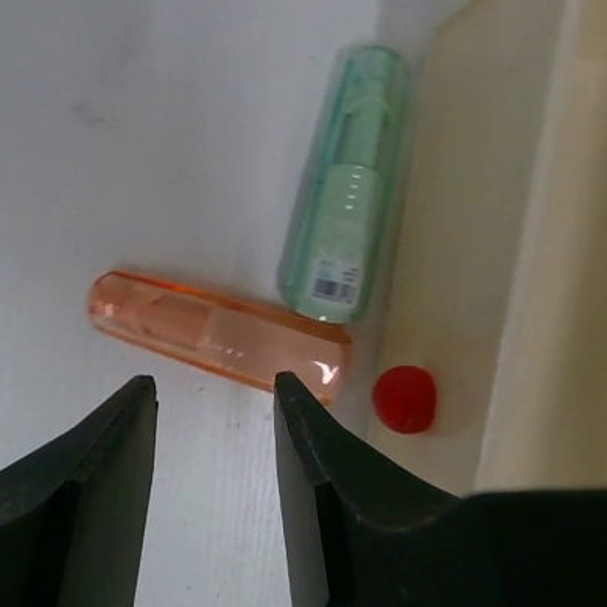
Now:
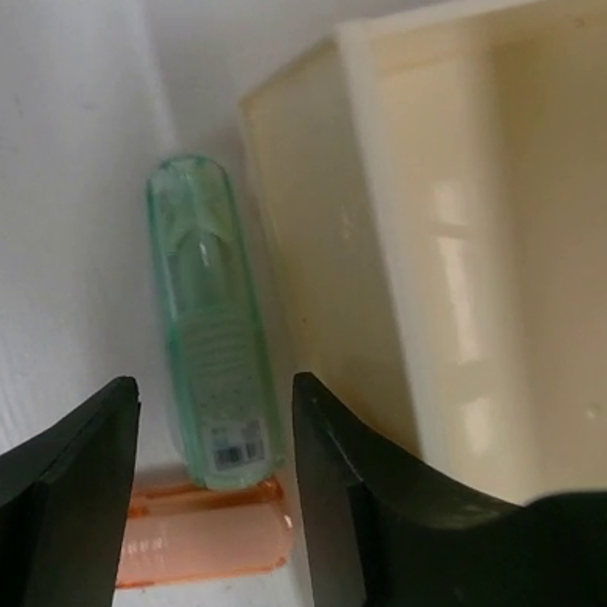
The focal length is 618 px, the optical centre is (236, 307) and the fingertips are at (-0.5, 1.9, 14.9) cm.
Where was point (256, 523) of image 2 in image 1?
[324, 356]
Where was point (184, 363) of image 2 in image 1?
[322, 200]
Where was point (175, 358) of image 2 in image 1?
[317, 194]
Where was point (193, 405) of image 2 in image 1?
[316, 237]
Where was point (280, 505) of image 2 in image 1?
[346, 350]
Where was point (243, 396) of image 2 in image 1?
[356, 244]
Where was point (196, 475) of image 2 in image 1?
[292, 296]
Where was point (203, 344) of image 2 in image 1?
[341, 191]
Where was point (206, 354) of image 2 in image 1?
[341, 200]
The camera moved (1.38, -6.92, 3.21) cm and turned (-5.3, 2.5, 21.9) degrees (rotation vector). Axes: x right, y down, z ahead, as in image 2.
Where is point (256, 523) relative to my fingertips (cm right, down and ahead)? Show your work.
In image 1: (324, 356)
Lens distortion: small
Without the rotation = (324, 356) rotated by (5.3, -2.5, -21.9) degrees = (298, 269)
Parallax in y = 269 − 523 = -254 px
Pixels from centre = 269 − 307 = -38 px
Depth = (focal length × move down − pixels from centre × move ahead) ÷ parallax = (618 × (-6.92) − (-38) × 3.21) ÷ (-254) = (-4276.56 − (-121.98)) ÷ (-254) = -4154.58 ÷ (-254) = 16.4 cm
Right of the camera = (x − centre x) × depth ÷ focal length = (256 − 236) × 16.4 ÷ 618 = 0.5 cm
Down from the camera = (y − centre y) × depth ÷ focal length = (523 − 307) × 16.4 ÷ 618 = 5.7 cm
From the fingertips = (right, down, depth) − fingertips = (0.5, 5.7, 16.4) − (-0.5, 1.9, 14.9) = (1.0, 3.8, 1.5) cm
If I closed now, would that point be between the fingertips? no
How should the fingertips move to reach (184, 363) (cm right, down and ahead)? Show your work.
In image 1: (322, 200)
Lens distortion: small
Without the rotation = (322, 200) rotated by (5.3, -2.5, -21.9) degrees = (239, 122)
Parallax in y = 122 − 363 = -241 px
Pixels from centre = 122 − 307 = -185 px
Depth = (focal length × move down − pixels from centre × move ahead) ÷ parallax = (618 × (-6.92) − (-185) × 3.21) ÷ (-241) = (-4276.56 − (-593.85)) ÷ (-241) = -3682.71 ÷ (-241) = 15.3 cm
Right of the camera = (x − centre x) × depth ÷ focal length = (184 − 236) × 15.3 ÷ 618 = -1.3 cm
Down from the camera = (y − centre y) × depth ÷ focal length = (363 − 307) × 15.3 ÷ 618 = 1.4 cm
From the fingertips = (right, down, depth) − fingertips = (-1.3, 1.4, 15.3) − (-0.5, 1.9, 14.9) = (-0.8, -0.5, 0.4) cm
If I closed now, would that point be between the fingertips? maybe
